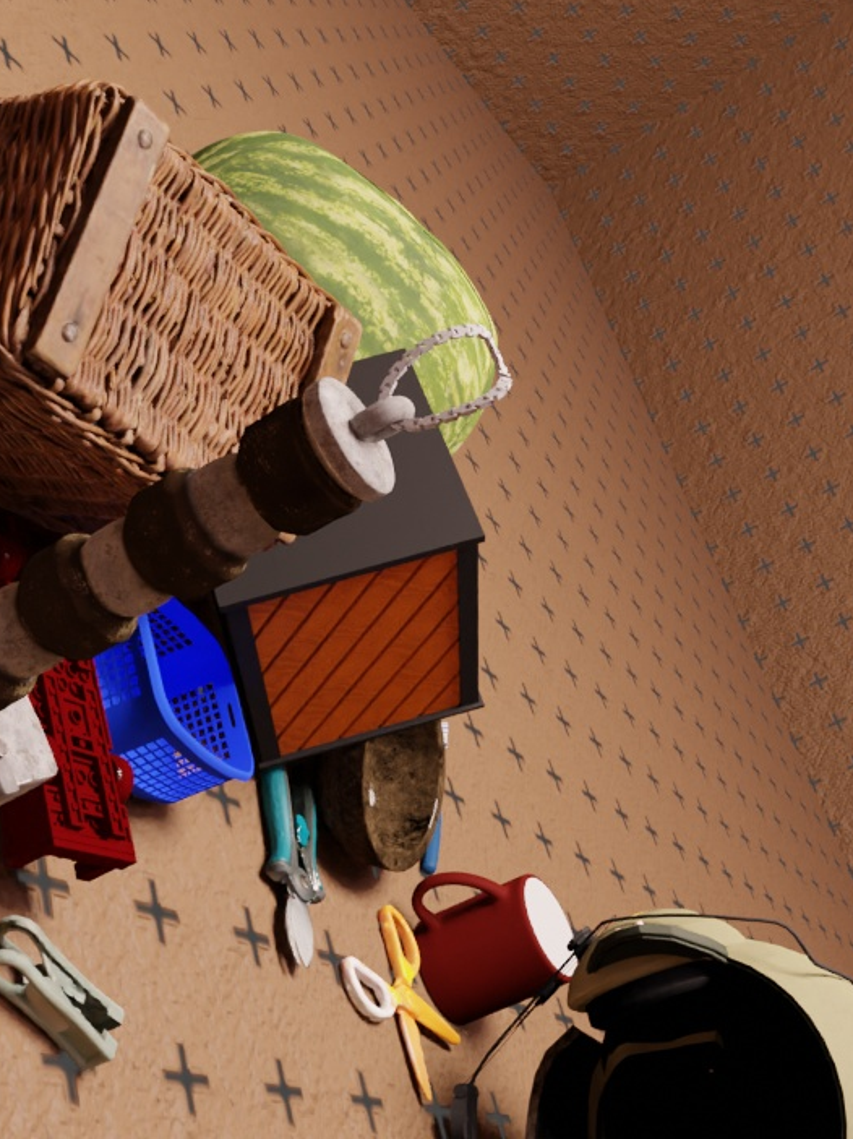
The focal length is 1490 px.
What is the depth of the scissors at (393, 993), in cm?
90.8
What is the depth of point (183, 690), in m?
0.730
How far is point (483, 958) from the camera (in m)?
0.933
